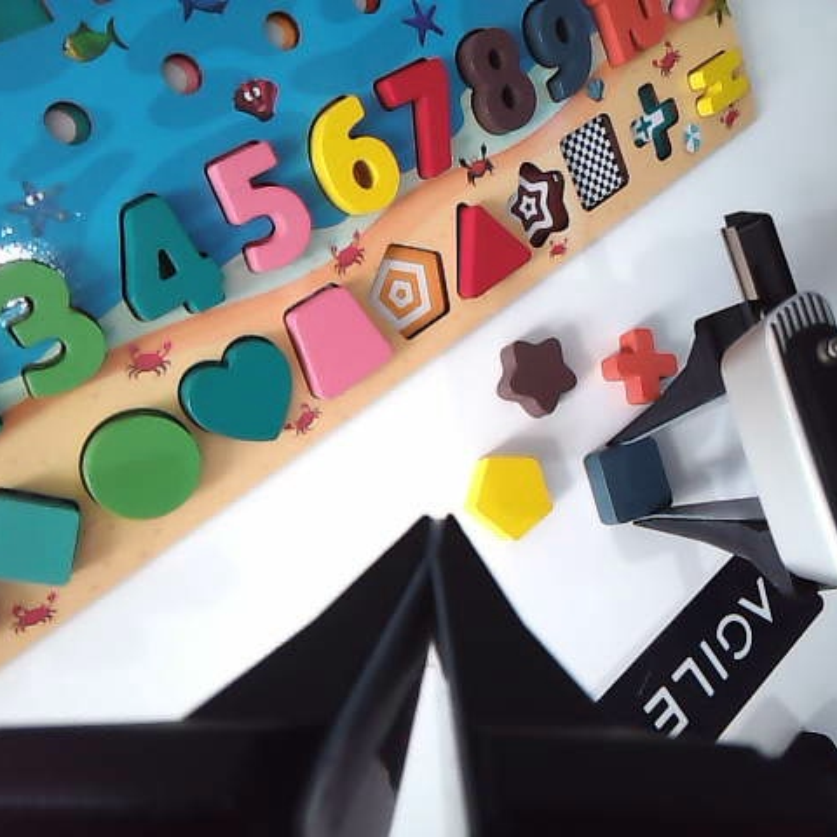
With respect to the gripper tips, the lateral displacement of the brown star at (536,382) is 2.2 centimeters right.
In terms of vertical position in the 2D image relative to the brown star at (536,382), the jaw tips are further down.
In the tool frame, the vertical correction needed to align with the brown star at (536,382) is 5.5 centimeters down.
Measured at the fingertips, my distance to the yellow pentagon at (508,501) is 18.1 centimeters.
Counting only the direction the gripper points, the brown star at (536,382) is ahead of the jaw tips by 19.1 centimeters.
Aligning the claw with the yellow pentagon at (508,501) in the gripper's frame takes 1.1 centimeters right and 9.1 centimeters down.
